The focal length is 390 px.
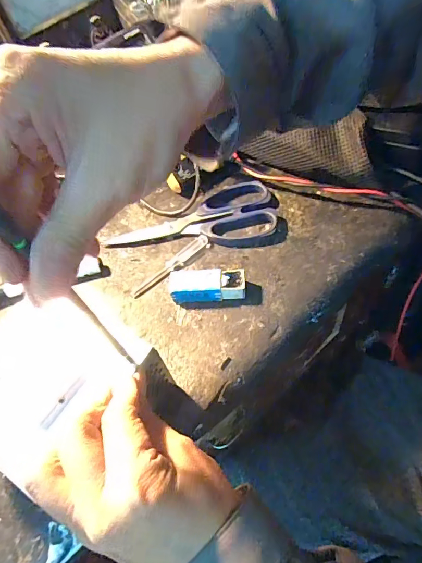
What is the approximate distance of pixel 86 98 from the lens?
15.1 centimetres

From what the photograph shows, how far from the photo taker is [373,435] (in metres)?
0.422

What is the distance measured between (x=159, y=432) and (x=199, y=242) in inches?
8.34

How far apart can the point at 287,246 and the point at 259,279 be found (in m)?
0.047

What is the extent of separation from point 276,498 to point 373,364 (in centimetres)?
21.8

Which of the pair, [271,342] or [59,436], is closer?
[59,436]

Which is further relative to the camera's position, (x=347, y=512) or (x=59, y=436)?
(x=347, y=512)

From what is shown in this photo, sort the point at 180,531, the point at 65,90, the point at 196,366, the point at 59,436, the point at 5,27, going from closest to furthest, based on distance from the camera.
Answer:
the point at 65,90 → the point at 180,531 → the point at 59,436 → the point at 196,366 → the point at 5,27

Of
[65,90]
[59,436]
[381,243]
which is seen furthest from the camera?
[381,243]

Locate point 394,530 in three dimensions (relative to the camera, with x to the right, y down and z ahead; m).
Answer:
(0.188, 0.255, 0.396)

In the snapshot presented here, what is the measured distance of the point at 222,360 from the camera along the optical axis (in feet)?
1.061

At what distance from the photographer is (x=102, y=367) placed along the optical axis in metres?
0.252

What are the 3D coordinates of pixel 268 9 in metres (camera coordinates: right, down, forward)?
(0.028, -0.131, 0.189)

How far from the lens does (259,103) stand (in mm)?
213

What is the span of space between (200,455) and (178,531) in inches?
1.71

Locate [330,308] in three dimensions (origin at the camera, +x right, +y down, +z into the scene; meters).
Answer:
(0.107, 0.025, 0.350)

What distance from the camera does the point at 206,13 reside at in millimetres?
181

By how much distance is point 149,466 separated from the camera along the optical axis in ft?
0.580

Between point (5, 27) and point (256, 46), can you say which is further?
point (5, 27)

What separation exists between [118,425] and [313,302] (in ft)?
0.691

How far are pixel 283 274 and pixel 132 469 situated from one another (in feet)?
0.760

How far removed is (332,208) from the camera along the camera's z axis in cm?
39.6

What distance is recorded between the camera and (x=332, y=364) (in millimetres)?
488
